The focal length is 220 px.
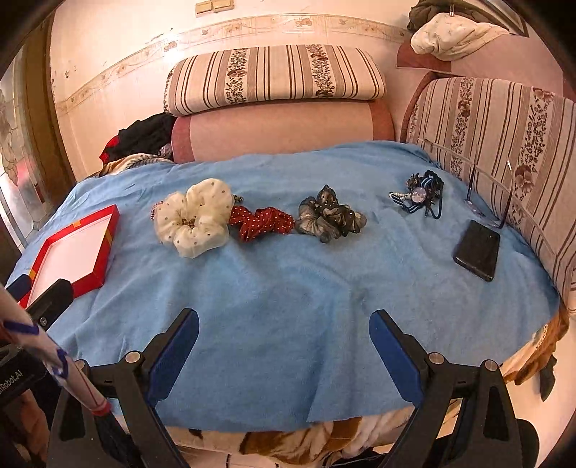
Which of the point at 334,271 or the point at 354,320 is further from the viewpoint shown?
the point at 334,271

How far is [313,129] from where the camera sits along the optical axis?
0.653 metres

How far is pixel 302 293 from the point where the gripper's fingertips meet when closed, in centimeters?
12.4

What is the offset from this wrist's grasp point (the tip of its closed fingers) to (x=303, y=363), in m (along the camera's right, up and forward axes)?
(0.017, -0.072, 0.061)

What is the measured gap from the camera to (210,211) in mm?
306

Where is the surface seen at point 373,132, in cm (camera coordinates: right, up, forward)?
(31.4, 41.0, 65.3)

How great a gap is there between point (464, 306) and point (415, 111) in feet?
2.327

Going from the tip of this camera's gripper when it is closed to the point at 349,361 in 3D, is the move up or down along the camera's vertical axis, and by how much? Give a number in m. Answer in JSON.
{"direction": "down", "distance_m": 0.068}

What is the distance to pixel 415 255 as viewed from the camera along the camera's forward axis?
269 mm

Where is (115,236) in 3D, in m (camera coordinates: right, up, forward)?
(-0.363, 0.027, 0.373)

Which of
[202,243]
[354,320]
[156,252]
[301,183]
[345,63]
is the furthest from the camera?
[345,63]

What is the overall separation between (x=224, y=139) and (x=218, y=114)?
9.5cm

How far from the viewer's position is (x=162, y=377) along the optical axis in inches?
2.56

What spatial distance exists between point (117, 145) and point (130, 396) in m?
1.133

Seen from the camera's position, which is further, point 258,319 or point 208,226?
point 208,226

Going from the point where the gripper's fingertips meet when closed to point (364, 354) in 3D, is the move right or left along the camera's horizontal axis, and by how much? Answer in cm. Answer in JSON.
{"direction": "right", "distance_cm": 7.5}

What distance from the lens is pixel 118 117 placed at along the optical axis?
0.766 m

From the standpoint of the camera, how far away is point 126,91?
26.86 inches

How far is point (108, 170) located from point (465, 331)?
1.165 meters

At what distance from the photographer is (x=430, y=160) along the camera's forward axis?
560 mm

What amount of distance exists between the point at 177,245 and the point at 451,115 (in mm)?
753

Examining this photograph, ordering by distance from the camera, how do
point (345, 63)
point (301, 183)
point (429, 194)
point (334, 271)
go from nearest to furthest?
point (334, 271) < point (429, 194) < point (301, 183) < point (345, 63)

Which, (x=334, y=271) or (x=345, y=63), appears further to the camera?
(x=345, y=63)

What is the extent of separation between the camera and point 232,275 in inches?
10.87

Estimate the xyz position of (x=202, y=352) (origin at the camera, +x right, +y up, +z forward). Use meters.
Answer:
(-0.085, -0.107, 0.200)

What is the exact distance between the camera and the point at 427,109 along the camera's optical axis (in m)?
0.508

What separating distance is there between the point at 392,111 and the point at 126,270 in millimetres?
941
